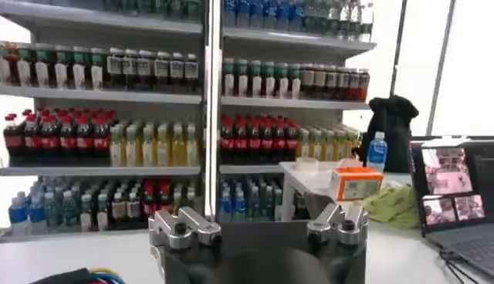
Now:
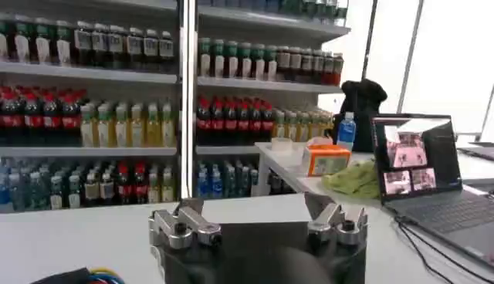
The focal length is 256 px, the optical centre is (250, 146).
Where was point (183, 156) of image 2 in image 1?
[207, 175]
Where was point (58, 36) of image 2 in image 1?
[92, 63]
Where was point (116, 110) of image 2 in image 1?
[143, 131]
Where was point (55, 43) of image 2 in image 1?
[90, 69]
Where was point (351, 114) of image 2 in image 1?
[381, 134]
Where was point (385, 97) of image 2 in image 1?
[416, 114]
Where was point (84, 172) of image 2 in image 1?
[112, 191]
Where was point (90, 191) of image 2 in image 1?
[117, 210]
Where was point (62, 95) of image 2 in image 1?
[94, 117]
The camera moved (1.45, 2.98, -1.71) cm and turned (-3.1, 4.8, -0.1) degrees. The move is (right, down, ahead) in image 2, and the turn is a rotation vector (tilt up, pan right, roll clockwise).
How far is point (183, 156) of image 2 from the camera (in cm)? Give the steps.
Match in image 1: (207, 175)
Lens distortion: small
With the camera's turn undone = (207, 175) rotated by (3.1, -4.8, 0.1) degrees = (185, 161)
Disparity in y = 161 - 156 = 5 px, too small to triangulate
Estimated depth ≈ 122.4 cm
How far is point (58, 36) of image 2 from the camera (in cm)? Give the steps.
Match in image 1: (92, 63)
Lens distortion: small
With the camera's turn undone = (92, 63) rotated by (3.1, -4.8, 0.1) degrees = (57, 42)
Disparity in y = 42 - 36 = 6 px, too small to triangulate
Estimated depth ≈ 111.7 cm
